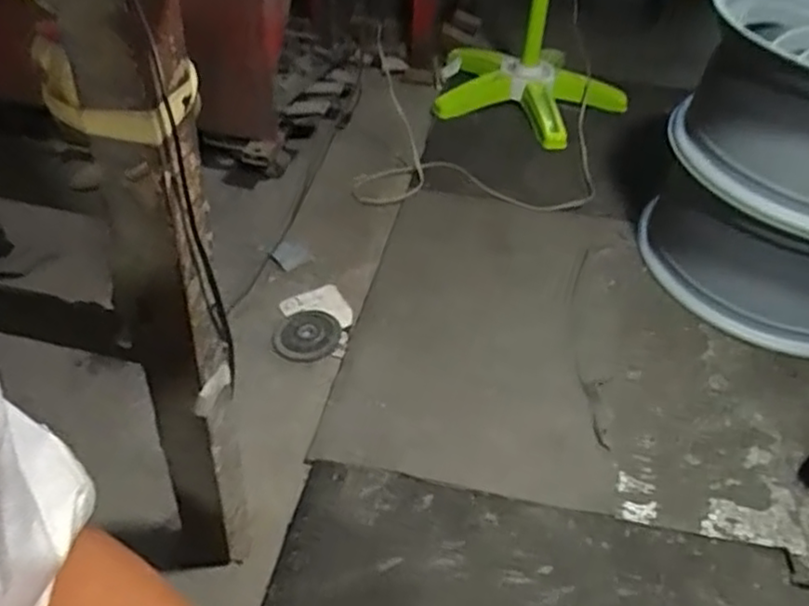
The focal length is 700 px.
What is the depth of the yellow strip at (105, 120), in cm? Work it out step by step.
Opposite edges: (41, 84), (200, 107)
Physical size ≈ 10.2 cm
Size in the image = √((200 − 41)² + (107 − 84)²) = 161 px
Depth = focal length × physical size / size in the image = 700 × 10.2 / 161 = 44.3 cm
